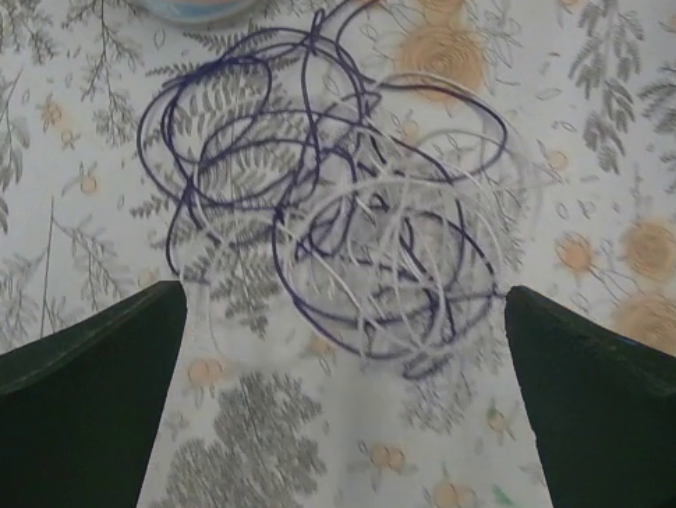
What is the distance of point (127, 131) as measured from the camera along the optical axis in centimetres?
27.6

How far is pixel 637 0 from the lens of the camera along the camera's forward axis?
276 millimetres

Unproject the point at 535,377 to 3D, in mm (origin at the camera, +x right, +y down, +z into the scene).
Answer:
(46, 28, 126)

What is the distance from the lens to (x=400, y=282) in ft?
0.885

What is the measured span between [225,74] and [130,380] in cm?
20.0

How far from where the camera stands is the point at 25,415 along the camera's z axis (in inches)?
3.12

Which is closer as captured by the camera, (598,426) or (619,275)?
(598,426)

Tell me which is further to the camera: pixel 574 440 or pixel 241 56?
pixel 241 56

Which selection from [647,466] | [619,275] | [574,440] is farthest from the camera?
[619,275]

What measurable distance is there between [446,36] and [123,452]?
24.4 cm

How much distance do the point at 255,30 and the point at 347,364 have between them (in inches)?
6.92

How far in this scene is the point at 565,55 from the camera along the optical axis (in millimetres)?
275

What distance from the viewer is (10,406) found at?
75mm

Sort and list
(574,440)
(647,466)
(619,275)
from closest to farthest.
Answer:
(647,466), (574,440), (619,275)

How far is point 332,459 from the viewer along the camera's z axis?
266mm

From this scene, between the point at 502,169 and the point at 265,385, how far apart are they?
0.520ft

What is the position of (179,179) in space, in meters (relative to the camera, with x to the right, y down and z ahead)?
(-0.080, -0.038, 0.274)

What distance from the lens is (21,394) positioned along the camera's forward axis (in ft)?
0.257

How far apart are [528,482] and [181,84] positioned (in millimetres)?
260

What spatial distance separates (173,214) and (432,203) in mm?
129

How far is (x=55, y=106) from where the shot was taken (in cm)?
27.7

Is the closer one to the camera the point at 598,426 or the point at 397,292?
the point at 598,426

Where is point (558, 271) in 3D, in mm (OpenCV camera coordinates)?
(109, 9, 269)
